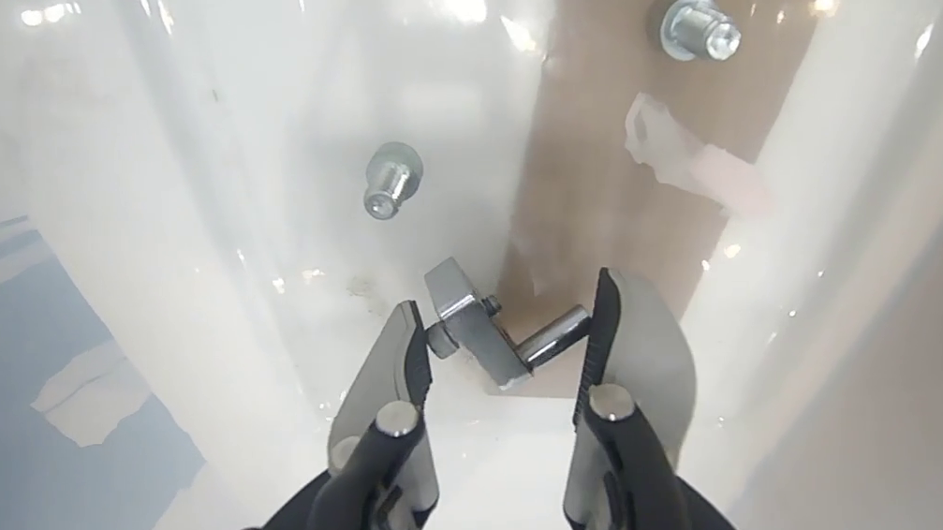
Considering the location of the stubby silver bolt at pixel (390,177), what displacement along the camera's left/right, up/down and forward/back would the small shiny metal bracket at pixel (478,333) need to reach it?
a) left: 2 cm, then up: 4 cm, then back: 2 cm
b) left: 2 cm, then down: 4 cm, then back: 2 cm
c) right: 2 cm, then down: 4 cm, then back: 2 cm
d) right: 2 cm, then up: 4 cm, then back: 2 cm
a)
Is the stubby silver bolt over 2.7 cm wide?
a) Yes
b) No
b)
